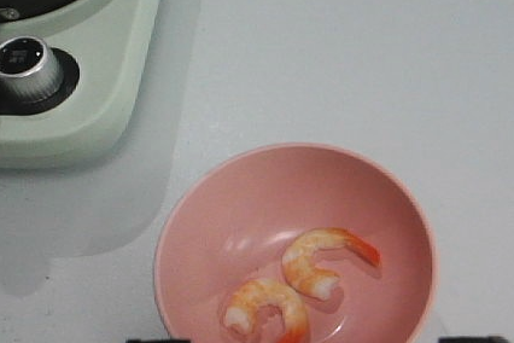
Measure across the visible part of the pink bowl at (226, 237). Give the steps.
Actual size ~ 13.5 cm
Edges: (155, 272), (433, 272)
Apparent size = 433 - 155 = 278 px
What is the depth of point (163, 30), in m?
0.451
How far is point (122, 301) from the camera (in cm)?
34.6
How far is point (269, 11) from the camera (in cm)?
45.9
